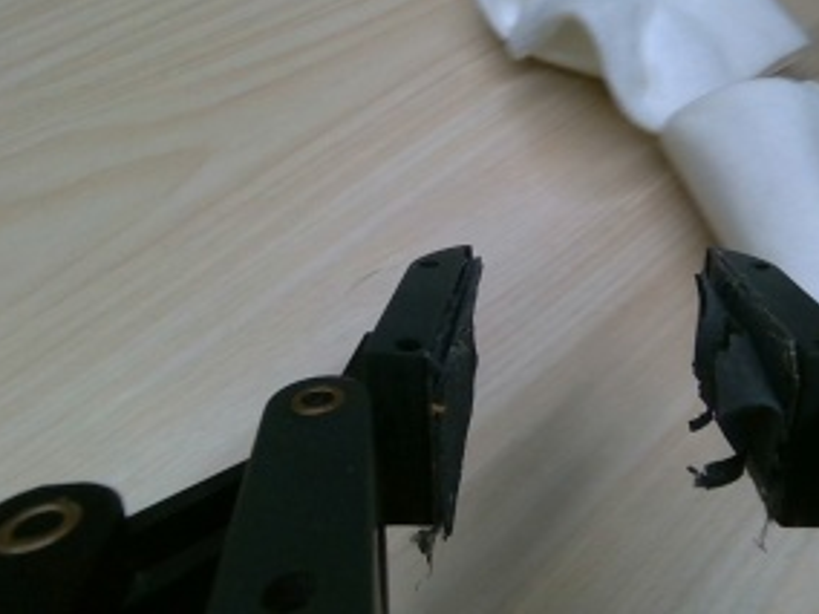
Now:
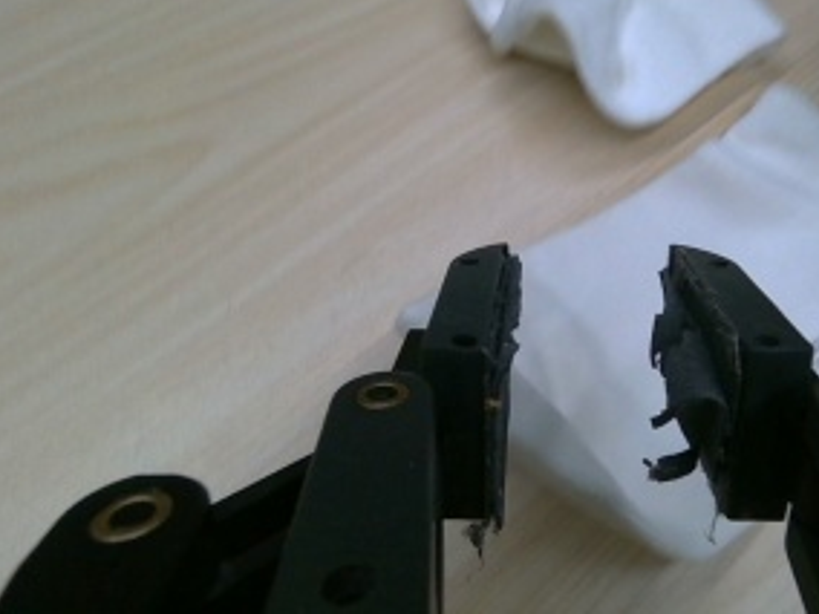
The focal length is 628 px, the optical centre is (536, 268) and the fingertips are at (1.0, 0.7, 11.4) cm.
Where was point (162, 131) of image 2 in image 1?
[156, 139]
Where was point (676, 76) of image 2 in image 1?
[703, 82]
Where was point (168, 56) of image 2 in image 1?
[162, 60]
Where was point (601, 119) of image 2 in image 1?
[627, 126]
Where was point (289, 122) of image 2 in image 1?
[292, 131]
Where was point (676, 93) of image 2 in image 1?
[704, 100]
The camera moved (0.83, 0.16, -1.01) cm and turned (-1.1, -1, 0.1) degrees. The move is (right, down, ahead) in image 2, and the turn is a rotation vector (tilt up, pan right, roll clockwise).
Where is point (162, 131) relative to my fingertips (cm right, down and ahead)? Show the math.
Match in image 1: (156, 139)
Lens distortion: small
Without the rotation = (156, 139) rotated by (1.1, 1, -0.1) degrees = (169, 128)
Disparity in x = 169 - 162 = 7 px, too small to triangulate
Depth by eye ≈ 17.7 cm
Right of the camera = (x - centre x) · depth / focal length = (162 - 536) · 17.7 / 628 = -10.5 cm
Down from the camera = (y - centre y) · depth / focal length = (131 - 268) · 17.7 / 628 = -3.9 cm
Offset = (right, down, depth) - fingertips = (-10.5, -3.9, 17.7) - (1.0, 0.7, 11.4) = (-11.5, -4.6, 6.3) cm
If I closed now, would that point be between the fingertips? no
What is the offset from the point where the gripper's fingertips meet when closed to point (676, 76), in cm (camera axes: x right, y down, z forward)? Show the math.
Match in image 1: (703, 82)
Lens distortion: small
Without the rotation = (703, 82) rotated by (1.1, 1, -0.1) degrees = (715, 68)
Disparity in x = 715 - 676 = 39 px
Pixels from centre = 715 - 536 = 179 px
Depth = (focal length · move right - pixels from centre · move ahead) / disparity = (628 · 0.83 - 179 · (-1.01)) / 39 = (521.24 - (-180.79)) / 39 = 702.03 / 39 = 18.0 cm
Right of the camera = (x - centre x) · depth / focal length = (676 - 536) · 18.0 / 628 = 4.0 cm
Down from the camera = (y - centre y) · depth / focal length = (76 - 268) · 18.0 / 628 = -5.5 cm
Offset = (right, down, depth) - fingertips = (4.0, -5.5, 18.0) - (1.0, 0.7, 11.4) = (3.0, -6.2, 6.6) cm
If I closed now, would that point be between the fingertips? no
